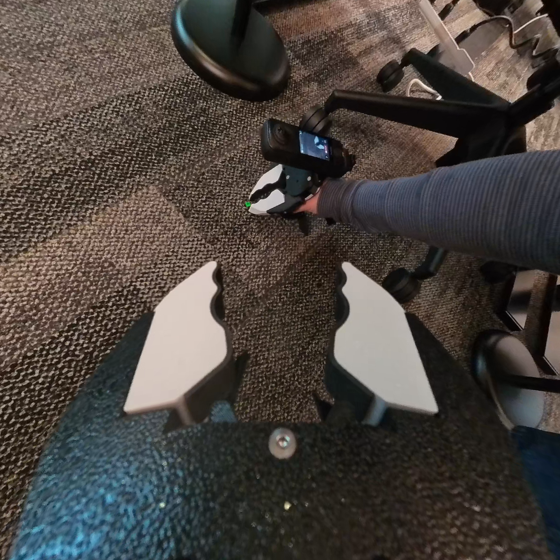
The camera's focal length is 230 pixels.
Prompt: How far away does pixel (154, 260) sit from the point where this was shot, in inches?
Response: Approximately 13.3 inches

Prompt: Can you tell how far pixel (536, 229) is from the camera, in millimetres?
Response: Approximately 192 millimetres

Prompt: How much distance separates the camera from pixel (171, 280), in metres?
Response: Approximately 0.340 metres

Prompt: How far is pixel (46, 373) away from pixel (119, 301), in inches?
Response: Approximately 4.1 inches

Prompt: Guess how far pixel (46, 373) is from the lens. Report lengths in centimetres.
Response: Approximately 26.5 centimetres

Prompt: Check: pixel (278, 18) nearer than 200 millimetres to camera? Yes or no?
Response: No

